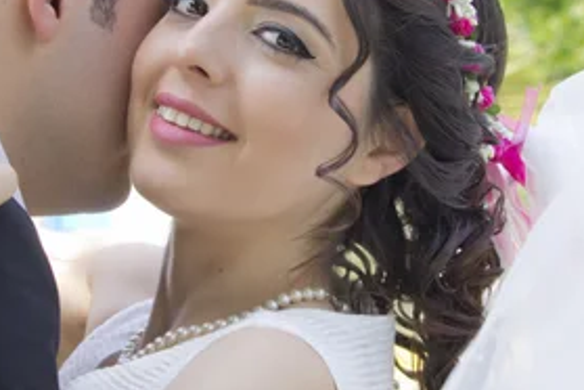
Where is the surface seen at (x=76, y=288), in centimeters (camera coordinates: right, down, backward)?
(-57, 24, -388)

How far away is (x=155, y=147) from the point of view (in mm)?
2864

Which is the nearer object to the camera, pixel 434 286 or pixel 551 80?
pixel 434 286

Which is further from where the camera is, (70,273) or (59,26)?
(70,273)

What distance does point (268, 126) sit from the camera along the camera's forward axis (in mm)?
2862

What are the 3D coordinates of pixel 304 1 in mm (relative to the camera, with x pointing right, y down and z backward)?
(24, -376, -2883)

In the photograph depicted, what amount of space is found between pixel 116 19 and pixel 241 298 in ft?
2.12

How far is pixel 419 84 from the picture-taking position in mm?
3090

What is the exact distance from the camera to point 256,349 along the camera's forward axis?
104 inches

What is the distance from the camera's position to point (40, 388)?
2.30 meters

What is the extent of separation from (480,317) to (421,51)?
0.68m

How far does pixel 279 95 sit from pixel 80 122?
41cm

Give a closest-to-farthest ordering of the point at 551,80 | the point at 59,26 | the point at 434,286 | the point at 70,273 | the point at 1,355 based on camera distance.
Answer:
1. the point at 1,355
2. the point at 59,26
3. the point at 434,286
4. the point at 70,273
5. the point at 551,80

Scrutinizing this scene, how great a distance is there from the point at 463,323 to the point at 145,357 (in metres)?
0.79

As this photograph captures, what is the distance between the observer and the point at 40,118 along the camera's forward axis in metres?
2.87

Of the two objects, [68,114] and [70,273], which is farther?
[70,273]

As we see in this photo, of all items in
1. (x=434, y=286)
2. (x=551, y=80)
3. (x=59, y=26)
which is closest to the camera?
(x=59, y=26)

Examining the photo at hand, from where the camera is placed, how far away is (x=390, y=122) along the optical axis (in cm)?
310

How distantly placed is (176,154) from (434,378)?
3.15ft

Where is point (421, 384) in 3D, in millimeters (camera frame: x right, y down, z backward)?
(308, 449, -3515)

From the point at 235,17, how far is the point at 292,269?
577mm

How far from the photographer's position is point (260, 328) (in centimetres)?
272

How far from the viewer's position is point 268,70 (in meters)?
2.85
